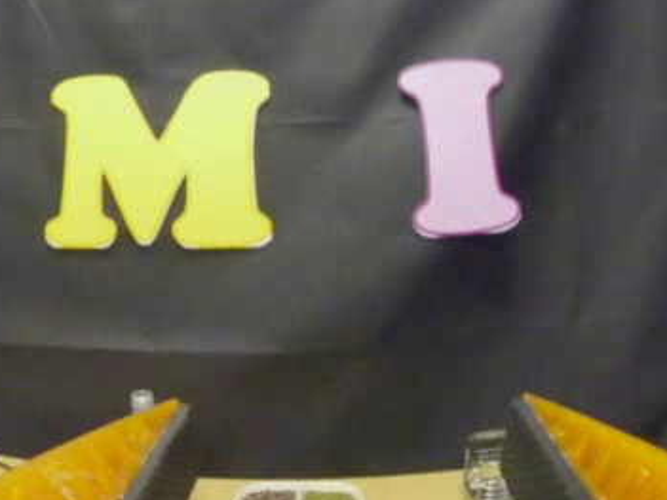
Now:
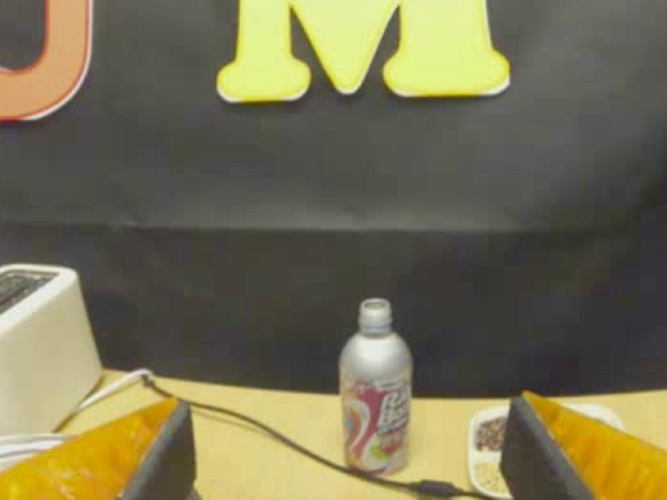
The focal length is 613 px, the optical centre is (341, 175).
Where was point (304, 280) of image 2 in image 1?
[112, 387]
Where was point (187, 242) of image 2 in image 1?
[19, 356]
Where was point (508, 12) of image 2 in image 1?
[272, 180]
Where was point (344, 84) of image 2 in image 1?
[142, 237]
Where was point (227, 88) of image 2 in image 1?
[52, 236]
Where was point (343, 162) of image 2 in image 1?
[141, 297]
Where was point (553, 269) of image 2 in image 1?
[314, 383]
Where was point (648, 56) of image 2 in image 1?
[388, 211]
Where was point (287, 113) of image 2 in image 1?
[99, 258]
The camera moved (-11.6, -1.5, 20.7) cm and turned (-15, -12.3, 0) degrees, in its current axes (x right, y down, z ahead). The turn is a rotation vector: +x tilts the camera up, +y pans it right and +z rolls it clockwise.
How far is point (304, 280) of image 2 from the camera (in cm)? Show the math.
In image 1: (112, 387)
Lens distortion: too large to triangulate
Depth by eye: about 81.2 cm
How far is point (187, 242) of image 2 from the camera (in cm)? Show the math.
In image 1: (19, 356)
Lens distortion: too large to triangulate
Depth by eye: about 82.7 cm
